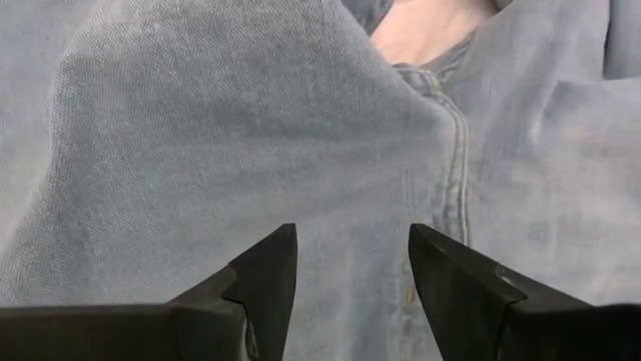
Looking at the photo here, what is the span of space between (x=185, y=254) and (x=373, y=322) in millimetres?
97

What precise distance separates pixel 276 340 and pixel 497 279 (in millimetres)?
52

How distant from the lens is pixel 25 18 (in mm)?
158

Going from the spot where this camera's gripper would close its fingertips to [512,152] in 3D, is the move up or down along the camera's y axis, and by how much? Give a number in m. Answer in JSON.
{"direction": "up", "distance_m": 0.037}

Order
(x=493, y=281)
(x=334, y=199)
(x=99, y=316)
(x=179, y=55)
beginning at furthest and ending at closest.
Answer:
(x=334, y=199)
(x=179, y=55)
(x=493, y=281)
(x=99, y=316)

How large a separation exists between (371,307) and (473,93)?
5.28 inches

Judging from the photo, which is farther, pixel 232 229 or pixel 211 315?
pixel 232 229

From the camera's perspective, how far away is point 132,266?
0.470ft

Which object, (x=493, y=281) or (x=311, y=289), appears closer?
(x=493, y=281)

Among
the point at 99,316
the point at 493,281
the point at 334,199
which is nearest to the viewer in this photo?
the point at 99,316

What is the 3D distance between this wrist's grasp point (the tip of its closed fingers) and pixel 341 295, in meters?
0.062

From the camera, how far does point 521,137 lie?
0.621 ft

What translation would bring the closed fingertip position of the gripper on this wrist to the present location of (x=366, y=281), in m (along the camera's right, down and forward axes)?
(0.011, 0.031, 0.056)

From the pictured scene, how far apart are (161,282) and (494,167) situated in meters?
0.187

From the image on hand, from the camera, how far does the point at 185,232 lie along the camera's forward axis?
149 mm

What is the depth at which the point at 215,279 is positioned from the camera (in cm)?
6.7

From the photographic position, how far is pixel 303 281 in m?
0.156

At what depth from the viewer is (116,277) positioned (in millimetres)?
141

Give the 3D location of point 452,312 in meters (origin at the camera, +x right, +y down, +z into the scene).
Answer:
(0.031, 0.031, 0.077)

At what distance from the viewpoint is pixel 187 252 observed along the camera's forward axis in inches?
5.91

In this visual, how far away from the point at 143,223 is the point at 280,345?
92mm

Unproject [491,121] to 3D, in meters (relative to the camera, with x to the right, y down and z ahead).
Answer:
(0.098, -0.036, 0.189)

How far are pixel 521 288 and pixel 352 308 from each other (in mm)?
109

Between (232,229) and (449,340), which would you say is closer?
(449,340)

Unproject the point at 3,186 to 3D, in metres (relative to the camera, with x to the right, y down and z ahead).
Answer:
(-0.148, 0.001, 0.149)

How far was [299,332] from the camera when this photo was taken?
0.153 meters

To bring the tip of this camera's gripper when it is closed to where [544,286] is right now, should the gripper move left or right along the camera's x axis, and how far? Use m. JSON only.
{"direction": "right", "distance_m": 0.033}
